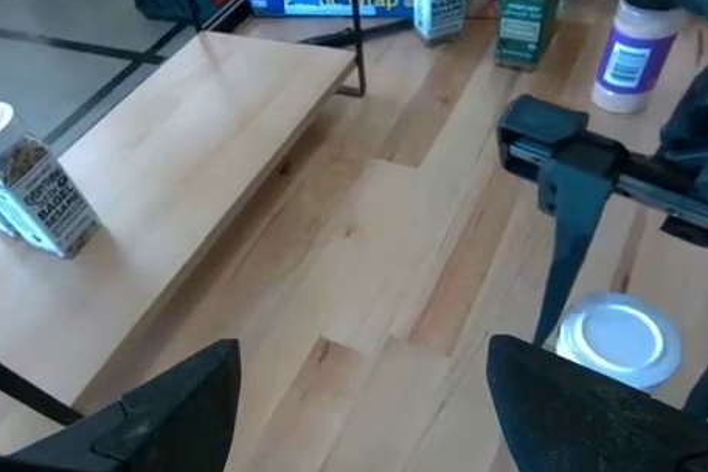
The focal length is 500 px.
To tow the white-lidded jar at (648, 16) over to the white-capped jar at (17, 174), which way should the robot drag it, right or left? left
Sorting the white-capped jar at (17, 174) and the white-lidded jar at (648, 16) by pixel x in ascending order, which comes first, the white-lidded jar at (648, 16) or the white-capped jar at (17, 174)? the white-capped jar
